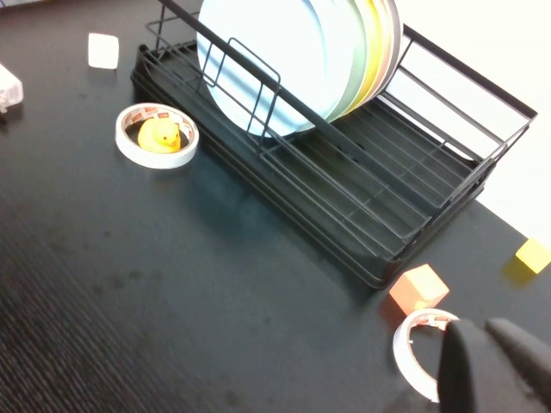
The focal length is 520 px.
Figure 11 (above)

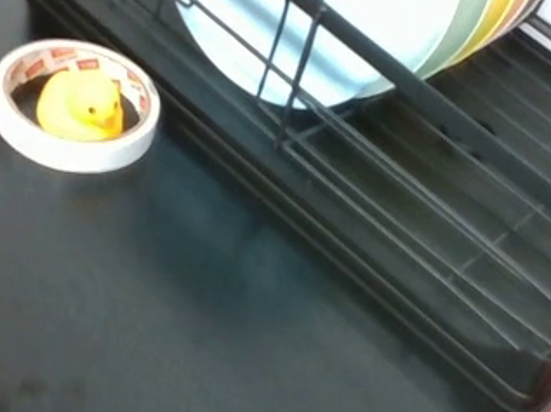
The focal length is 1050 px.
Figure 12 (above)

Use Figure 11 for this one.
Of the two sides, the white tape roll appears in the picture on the left.
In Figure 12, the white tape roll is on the left.
